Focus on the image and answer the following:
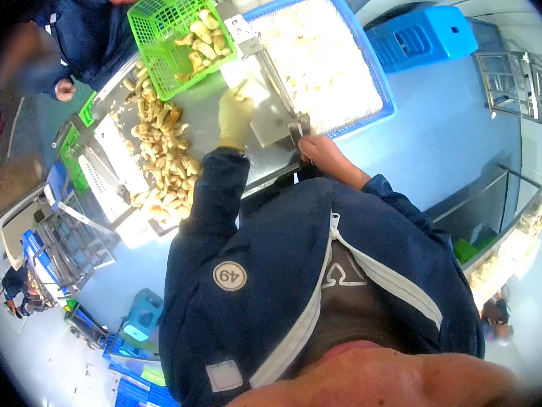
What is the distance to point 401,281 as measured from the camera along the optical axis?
12.6 cm

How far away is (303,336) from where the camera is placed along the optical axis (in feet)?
0.412

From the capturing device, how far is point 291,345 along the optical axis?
122 mm

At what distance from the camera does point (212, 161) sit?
1.244 ft

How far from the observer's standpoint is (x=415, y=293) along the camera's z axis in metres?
0.118

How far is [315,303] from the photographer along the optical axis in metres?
0.141

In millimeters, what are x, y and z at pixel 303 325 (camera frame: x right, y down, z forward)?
(22, 87, 129)

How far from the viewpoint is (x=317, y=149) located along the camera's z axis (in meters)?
0.403

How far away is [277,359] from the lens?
117 mm

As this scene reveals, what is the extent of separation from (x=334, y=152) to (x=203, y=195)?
267 millimetres

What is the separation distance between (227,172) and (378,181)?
0.287 metres

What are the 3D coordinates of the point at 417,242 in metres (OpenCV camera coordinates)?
(0.172, 0.047, 0.199)

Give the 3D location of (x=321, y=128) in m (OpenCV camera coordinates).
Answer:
(0.184, -0.281, 0.726)

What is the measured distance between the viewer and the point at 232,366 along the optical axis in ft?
0.394

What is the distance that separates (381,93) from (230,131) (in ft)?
2.072

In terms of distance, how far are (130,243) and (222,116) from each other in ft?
3.262
